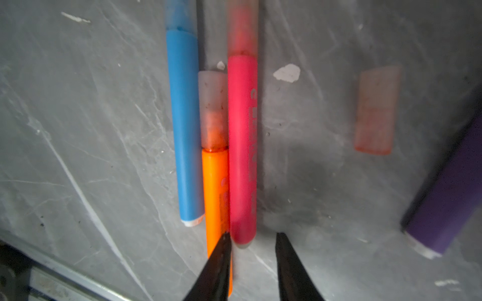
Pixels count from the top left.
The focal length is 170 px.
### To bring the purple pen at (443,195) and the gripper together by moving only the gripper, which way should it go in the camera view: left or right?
right

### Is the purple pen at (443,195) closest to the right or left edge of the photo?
right

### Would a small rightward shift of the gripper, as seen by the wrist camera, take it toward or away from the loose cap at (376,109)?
toward

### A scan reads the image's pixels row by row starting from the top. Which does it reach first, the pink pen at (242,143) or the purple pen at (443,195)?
the pink pen

